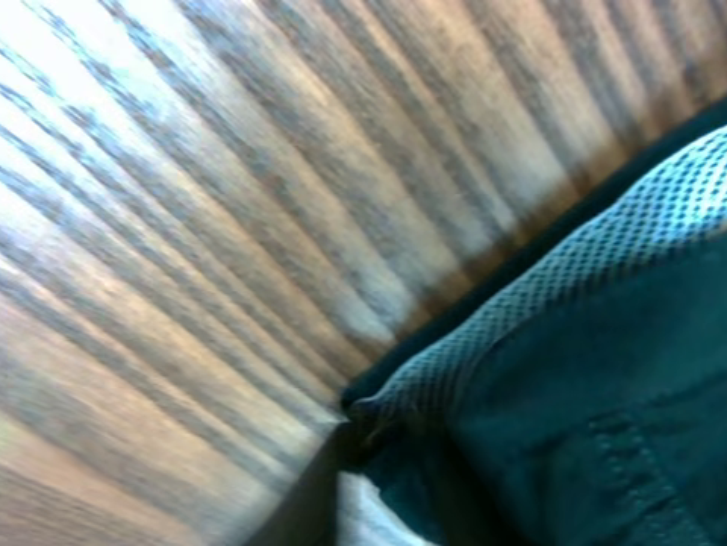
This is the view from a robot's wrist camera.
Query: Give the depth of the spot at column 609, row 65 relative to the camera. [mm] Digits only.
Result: 63
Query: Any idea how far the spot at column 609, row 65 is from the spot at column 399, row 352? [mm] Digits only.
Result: 57
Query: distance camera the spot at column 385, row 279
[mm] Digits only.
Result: 82
